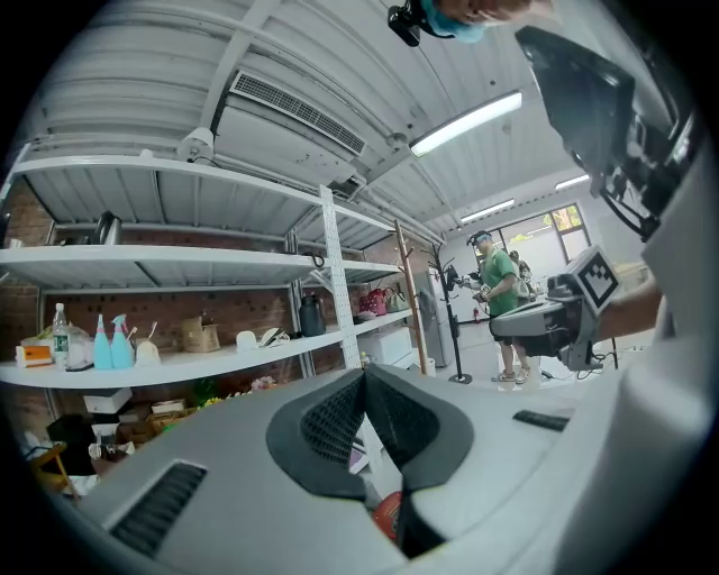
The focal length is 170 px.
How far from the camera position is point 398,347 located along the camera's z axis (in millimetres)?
1419

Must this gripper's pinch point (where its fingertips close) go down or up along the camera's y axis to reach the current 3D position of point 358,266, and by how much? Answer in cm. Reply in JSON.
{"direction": "up", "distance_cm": 18.5}

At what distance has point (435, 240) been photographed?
4.369 meters

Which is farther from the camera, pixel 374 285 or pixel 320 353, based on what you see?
pixel 374 285

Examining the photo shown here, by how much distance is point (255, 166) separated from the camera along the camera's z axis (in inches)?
46.09

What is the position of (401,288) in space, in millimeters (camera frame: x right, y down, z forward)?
(625, 36, 2723)

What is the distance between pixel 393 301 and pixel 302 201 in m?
1.107

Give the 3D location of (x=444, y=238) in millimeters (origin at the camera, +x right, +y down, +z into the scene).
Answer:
(2594, -1517, 5037)

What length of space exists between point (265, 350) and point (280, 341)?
9.4 centimetres

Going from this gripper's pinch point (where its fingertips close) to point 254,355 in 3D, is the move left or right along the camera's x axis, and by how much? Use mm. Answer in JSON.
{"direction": "left", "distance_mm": 430}

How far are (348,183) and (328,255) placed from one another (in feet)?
4.631

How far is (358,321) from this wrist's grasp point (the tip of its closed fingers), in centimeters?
103.2

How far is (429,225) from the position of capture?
419.0 cm

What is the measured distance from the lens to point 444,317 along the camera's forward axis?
8.305 ft

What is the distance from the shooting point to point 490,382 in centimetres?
151.6

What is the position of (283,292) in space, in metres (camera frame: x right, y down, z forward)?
(-0.675, 0.057, 1.360)

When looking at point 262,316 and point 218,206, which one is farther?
point 262,316

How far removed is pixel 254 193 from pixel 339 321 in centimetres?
88.7

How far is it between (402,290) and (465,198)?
7.759ft

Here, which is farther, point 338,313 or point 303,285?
point 303,285

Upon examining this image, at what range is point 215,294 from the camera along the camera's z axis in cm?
96.2

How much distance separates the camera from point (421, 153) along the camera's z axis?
1.387 meters

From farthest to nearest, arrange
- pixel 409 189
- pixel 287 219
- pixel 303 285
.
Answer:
pixel 409 189, pixel 303 285, pixel 287 219

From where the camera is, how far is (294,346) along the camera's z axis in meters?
0.701

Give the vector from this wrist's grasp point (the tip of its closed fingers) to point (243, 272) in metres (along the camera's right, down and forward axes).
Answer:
(-0.677, -0.129, 0.720)

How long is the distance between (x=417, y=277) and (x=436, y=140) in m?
1.782

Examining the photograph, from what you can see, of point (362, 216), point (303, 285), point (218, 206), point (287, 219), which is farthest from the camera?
point (303, 285)
